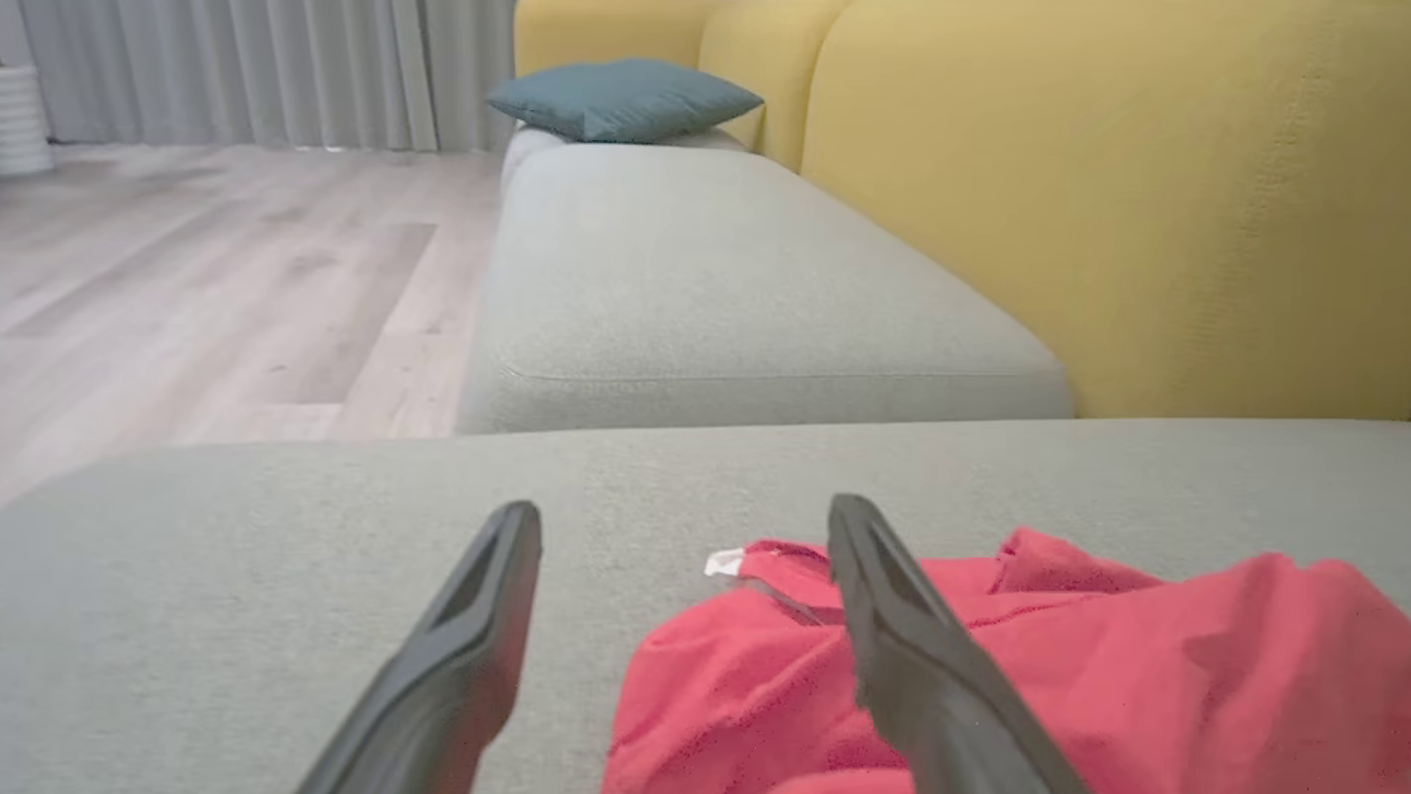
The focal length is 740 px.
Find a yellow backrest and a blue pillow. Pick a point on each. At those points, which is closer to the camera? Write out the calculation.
Yellow backrest: pixel (1212, 155), depth: about 58.0 cm
Blue pillow: pixel (630, 98), depth: about 157.6 cm
Depths: 58.0 < 157.6
Closer: yellow backrest
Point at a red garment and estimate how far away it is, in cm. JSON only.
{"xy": [1246, 701], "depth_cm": 17.5}
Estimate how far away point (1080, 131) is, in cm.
72.6
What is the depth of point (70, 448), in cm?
106.5
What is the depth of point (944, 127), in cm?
97.8
